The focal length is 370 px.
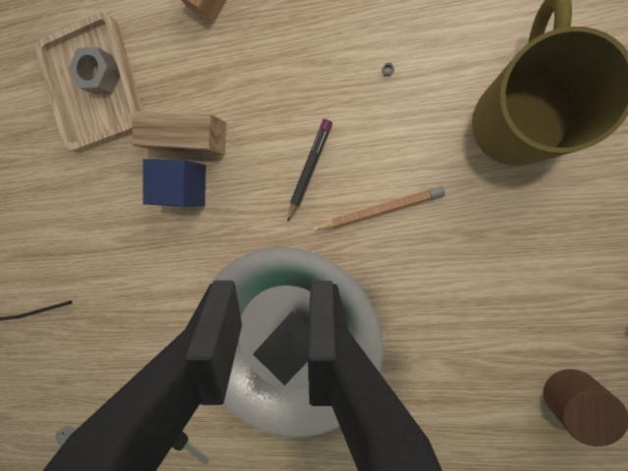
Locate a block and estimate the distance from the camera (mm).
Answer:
[179, 132], 335 mm

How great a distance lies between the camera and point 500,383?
1.087 feet

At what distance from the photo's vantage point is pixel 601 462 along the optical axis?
1.050 feet

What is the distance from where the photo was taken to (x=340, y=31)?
334 mm

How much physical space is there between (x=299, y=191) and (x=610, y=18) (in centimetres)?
28.8

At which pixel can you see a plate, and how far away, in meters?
(262, 309), 0.366 meters

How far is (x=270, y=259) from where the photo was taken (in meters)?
0.35

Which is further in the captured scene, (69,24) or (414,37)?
(69,24)

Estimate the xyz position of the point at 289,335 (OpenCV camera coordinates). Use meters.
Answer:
(-0.021, 0.087, 0.321)

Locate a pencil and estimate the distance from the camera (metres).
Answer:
[309, 166], 0.340 metres

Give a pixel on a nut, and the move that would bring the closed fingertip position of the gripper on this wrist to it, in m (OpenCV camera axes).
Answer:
(388, 65), offset (0.076, -0.169, 0.223)

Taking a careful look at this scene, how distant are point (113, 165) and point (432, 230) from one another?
33.4cm

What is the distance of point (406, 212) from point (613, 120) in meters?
0.16

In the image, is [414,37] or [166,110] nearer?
[414,37]

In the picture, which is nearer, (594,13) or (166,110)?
(594,13)

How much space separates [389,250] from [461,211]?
73 mm

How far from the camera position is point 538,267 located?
31.8 centimetres

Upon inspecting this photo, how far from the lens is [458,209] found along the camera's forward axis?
32.6 cm

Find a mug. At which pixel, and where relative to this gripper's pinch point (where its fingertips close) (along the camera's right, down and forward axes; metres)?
(553,92), offset (0.208, -0.136, 0.200)

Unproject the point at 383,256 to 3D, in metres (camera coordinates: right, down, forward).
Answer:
(0.065, 0.020, 0.343)

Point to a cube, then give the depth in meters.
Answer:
(286, 348), 0.322 meters

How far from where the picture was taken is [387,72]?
0.33 m

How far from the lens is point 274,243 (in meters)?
0.36
